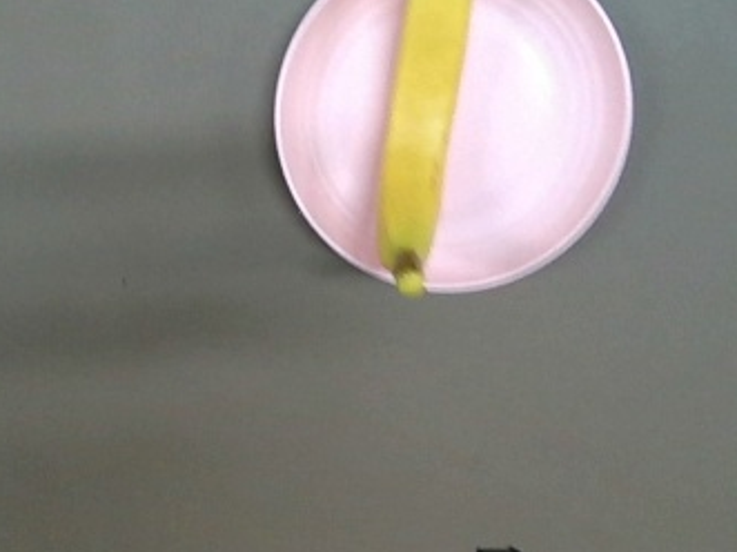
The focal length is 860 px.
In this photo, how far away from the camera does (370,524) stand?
56.4 centimetres

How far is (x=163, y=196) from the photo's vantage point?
0.508 metres

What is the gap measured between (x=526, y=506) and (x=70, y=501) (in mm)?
296

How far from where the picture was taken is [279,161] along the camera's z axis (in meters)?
0.506

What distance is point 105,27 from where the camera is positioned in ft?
1.582

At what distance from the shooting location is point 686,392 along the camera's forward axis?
21.65 inches

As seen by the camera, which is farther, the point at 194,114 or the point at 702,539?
the point at 702,539

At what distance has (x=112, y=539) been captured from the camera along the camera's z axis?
1.841 feet

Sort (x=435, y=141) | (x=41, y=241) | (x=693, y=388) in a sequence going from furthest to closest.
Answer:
(x=693, y=388) > (x=41, y=241) > (x=435, y=141)

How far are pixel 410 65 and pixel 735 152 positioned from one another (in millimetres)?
199

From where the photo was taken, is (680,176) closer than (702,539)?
Yes

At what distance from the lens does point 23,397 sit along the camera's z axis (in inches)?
21.05

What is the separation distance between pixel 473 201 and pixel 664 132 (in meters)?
0.116

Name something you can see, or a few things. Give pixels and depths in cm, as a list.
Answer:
- pink plate (542, 114): 49.6 cm
- banana (426, 90): 46.3 cm

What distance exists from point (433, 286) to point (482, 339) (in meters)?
0.049

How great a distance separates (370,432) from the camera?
0.549 meters

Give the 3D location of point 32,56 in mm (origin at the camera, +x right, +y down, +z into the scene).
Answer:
(-197, -129, 484)

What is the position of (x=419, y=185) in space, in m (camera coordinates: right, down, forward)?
(0.027, -0.049, 0.475)
